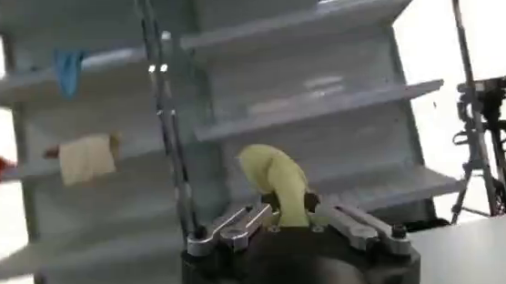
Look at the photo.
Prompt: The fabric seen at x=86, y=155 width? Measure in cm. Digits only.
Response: 19.3

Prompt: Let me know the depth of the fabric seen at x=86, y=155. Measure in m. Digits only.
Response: 1.072

